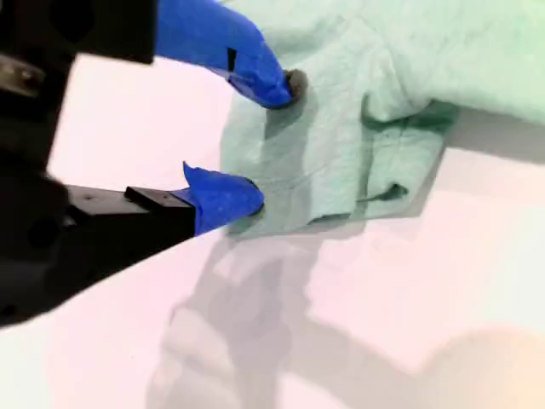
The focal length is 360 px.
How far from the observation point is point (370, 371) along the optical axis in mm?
117

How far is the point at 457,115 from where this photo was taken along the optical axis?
0.392 feet

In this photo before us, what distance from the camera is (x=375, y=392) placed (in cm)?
11.4

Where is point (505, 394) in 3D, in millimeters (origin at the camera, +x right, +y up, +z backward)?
(53, -54, -93)

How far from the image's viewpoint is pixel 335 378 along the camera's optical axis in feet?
0.41

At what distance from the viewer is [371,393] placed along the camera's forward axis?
0.376 ft

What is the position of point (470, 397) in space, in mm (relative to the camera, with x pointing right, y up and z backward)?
(46, -57, -97)

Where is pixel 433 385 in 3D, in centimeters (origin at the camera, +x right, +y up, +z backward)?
(3.9, -5.7, -10.4)

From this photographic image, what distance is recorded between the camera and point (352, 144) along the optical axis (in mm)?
131

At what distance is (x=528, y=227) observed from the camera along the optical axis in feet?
0.33

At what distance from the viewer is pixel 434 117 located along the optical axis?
0.399 ft

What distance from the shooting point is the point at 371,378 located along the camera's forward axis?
116 millimetres
